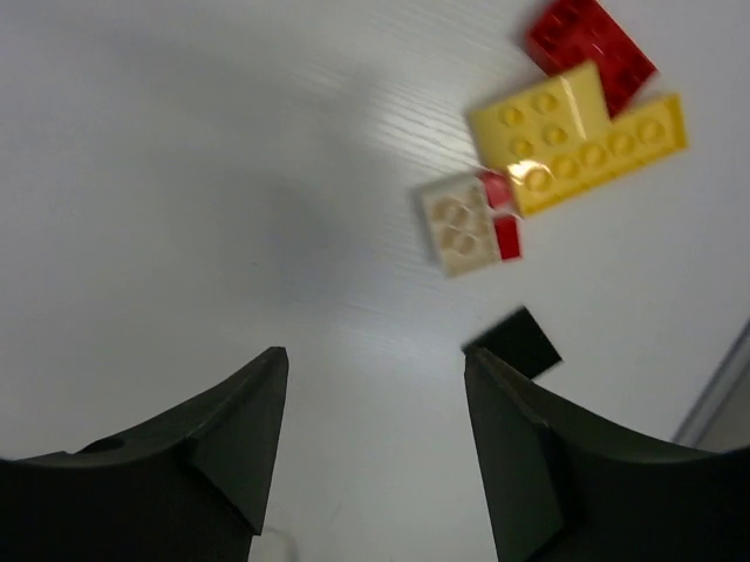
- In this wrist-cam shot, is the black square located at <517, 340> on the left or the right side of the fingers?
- right
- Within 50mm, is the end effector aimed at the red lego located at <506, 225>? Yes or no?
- no
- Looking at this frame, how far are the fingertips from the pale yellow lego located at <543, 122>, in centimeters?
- around 14.5cm
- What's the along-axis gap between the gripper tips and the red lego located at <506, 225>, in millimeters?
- around 110mm
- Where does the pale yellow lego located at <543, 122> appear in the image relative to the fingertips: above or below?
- above
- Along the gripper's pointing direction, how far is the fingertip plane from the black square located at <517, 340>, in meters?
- around 0.082m
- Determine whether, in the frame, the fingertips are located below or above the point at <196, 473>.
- above
